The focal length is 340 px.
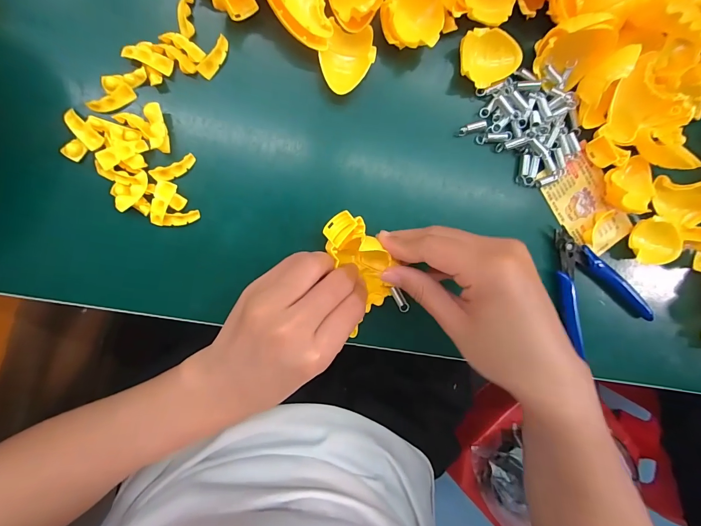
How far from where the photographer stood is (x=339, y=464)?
29.9 centimetres

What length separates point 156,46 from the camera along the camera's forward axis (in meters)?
0.211

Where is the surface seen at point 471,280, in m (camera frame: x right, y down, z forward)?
(0.063, 0.009, 0.178)

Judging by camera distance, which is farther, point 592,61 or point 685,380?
point 685,380

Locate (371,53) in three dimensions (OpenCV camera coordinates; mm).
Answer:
(14, -144, 228)

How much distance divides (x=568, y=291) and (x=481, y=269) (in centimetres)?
15.4

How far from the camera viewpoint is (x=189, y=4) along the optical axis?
0.212 meters

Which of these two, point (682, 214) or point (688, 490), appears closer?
point (682, 214)

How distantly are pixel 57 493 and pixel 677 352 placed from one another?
0.500 metres

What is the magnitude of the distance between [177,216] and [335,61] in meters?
0.150

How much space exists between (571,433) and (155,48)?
0.335 m

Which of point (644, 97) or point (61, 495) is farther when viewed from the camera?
point (644, 97)

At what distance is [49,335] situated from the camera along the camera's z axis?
0.318 metres

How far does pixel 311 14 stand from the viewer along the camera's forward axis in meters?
0.210

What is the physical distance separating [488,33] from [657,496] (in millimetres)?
1024

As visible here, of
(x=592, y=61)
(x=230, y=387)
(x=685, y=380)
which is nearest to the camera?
(x=230, y=387)

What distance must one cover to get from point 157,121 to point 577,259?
326 millimetres

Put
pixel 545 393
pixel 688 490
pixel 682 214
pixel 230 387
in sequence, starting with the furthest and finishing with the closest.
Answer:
pixel 688 490, pixel 682 214, pixel 230 387, pixel 545 393

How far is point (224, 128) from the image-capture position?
230mm

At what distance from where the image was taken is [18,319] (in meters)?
0.279

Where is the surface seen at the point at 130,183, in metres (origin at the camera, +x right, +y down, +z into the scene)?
(-0.144, -0.053, 0.218)

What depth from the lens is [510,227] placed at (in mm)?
279

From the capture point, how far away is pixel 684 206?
0.291 metres
